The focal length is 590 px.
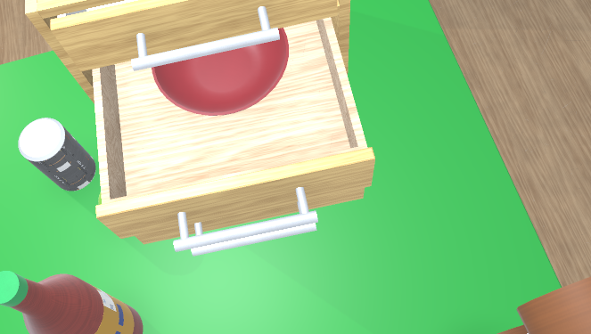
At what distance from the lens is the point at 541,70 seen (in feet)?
6.14

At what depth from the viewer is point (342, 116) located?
608 mm

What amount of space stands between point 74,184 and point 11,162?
0.13 meters

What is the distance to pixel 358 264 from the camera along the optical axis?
32.06 inches

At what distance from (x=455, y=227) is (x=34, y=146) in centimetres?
58.6

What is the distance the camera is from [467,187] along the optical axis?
849 millimetres

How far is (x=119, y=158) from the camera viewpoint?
1.951 ft

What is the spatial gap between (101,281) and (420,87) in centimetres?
55.5

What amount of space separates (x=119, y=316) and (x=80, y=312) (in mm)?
104

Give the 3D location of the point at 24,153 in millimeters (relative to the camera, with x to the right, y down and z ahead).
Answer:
(-365, -18, 776)

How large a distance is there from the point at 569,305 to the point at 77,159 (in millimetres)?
683

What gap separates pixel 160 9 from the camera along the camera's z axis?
0.51m

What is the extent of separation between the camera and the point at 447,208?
83.8 cm

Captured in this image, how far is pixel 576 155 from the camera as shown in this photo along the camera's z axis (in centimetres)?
175.5

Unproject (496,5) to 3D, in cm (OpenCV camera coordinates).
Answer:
(66.0, -53.2, 197.7)

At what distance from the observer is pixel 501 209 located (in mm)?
833

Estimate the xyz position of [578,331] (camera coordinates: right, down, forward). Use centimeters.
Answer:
(15.3, 8.9, 32.8)
